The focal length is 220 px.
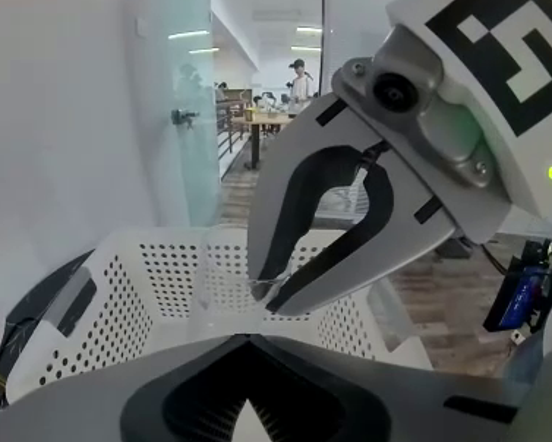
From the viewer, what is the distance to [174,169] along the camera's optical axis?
3.577 feet

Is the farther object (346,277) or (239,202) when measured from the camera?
(239,202)

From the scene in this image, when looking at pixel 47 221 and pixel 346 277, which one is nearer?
pixel 346 277

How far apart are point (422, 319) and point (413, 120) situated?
1.543 m

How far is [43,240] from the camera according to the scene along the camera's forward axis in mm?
402

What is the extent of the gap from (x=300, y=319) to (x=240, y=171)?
2.905 m

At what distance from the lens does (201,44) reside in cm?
126.1

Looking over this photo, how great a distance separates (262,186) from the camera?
0.128 m

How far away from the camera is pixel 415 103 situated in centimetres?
9.1

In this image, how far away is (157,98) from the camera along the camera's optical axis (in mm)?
913

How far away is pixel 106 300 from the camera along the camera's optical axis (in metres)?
0.224

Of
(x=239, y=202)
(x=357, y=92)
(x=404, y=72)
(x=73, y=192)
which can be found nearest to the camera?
(x=404, y=72)

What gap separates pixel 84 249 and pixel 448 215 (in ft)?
2.802

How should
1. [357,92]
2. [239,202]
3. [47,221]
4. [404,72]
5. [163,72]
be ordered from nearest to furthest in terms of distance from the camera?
[404,72] → [357,92] → [47,221] → [163,72] → [239,202]

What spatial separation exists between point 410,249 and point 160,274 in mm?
330

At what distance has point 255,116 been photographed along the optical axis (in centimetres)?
287.7

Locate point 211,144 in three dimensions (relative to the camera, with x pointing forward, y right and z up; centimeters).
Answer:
(165.0, -50.0, 61.7)

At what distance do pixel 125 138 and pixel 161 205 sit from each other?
1.437 feet

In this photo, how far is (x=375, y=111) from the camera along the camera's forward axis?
0.110m

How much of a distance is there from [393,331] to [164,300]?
0.344 metres

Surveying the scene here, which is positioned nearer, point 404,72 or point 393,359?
point 404,72

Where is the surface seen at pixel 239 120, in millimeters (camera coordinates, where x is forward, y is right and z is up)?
(2937, -490, 1426)

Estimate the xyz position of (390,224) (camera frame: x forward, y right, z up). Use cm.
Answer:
(11.5, 6.2, -0.2)
